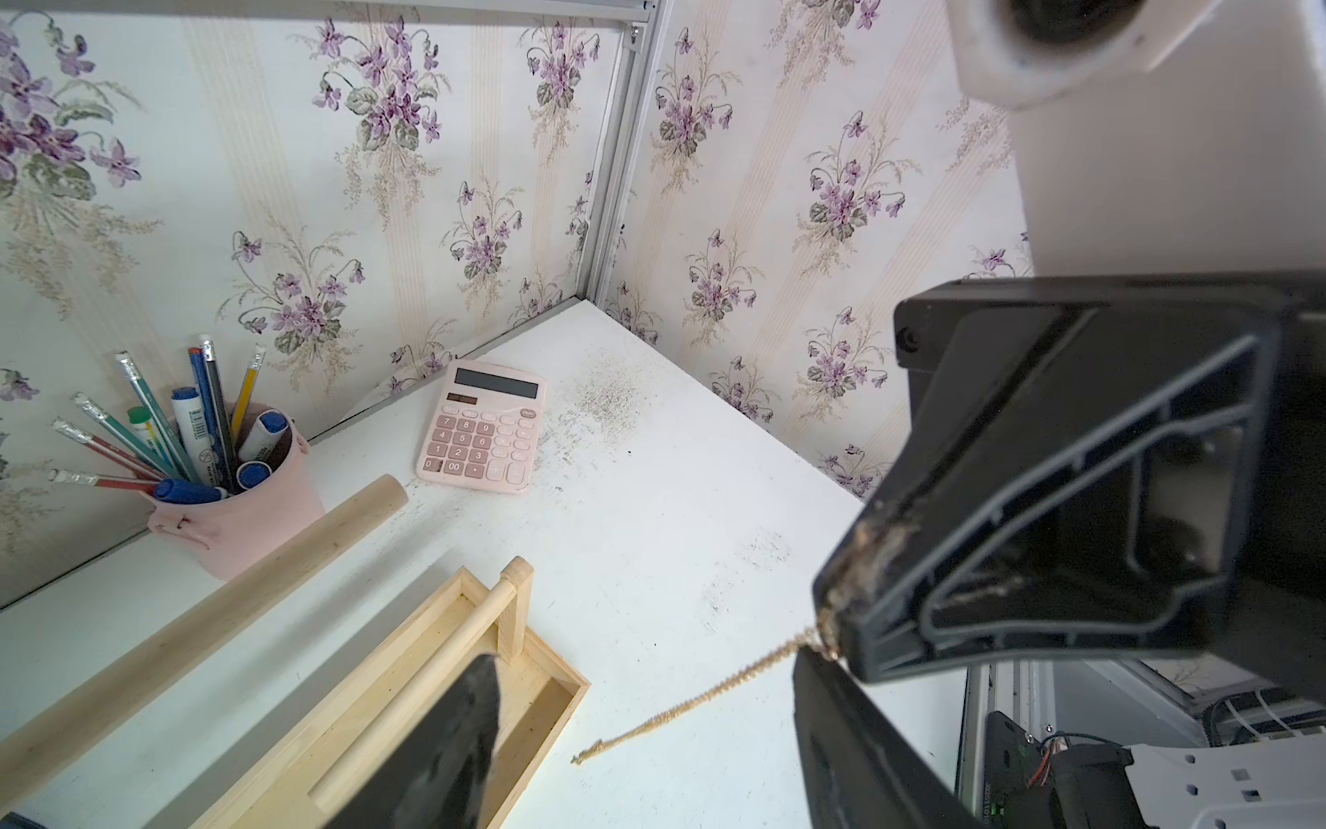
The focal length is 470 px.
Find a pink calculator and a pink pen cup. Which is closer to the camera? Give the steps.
Pink calculator: pixel (481, 439), depth ≈ 52.9 cm
Pink pen cup: pixel (232, 530), depth ≈ 34.5 cm
Compare the depths: 34.5 < 52.9
Answer: pink pen cup
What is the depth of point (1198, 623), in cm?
9.3
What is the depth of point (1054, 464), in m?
0.077
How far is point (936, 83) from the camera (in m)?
0.476
